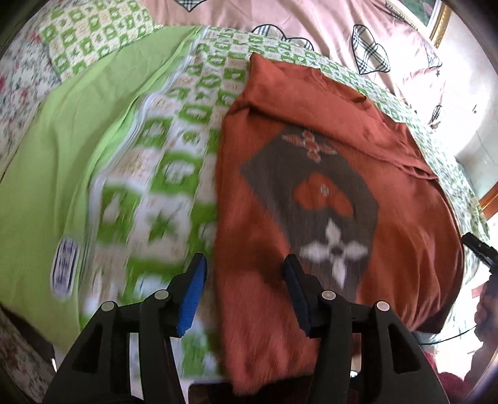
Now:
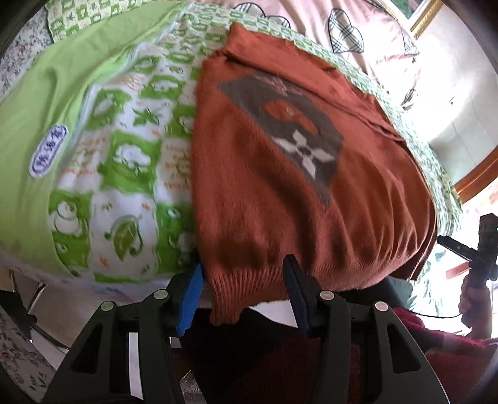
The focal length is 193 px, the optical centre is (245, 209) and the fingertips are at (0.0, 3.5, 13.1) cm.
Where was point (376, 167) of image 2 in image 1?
[409, 237]
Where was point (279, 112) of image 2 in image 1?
[312, 196]
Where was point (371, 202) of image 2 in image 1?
[398, 286]
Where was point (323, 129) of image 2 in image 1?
[358, 204]
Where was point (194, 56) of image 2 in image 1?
[212, 109]
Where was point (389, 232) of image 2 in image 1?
[411, 308]
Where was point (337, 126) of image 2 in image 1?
[373, 189]
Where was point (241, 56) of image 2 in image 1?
[265, 105]
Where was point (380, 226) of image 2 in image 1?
[403, 308]
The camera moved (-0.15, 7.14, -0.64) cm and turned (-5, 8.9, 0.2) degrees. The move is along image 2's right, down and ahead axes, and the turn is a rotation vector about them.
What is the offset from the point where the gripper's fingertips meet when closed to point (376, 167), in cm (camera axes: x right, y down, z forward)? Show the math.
Same point in image 1: (409, 237)
Lens distortion: too large to triangulate
Estimated depth ≈ 20.1 cm
Right of the camera ≈ 16.8 cm
Down from the camera ≈ -5.3 cm
From the fingertips = (right, down, depth) - fingertips = (16.8, -5.3, 20.1) - (0.0, 3.5, 13.1) = (16.8, -8.8, 7.0) cm
Is that point where the fingertips would close? no
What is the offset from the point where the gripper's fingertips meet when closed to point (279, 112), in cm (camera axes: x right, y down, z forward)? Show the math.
Same point in image 1: (312, 196)
Lens distortion: too large to triangulate
Estimated depth ≈ 17.5 cm
Right of the camera ≈ 3.5 cm
Down from the camera ≈ -9.8 cm
From the fingertips = (right, down, depth) - fingertips = (3.5, -9.8, 17.5) - (0.0, 3.5, 13.1) = (3.5, -13.3, 4.4) cm
Is that point where the fingertips would close? no
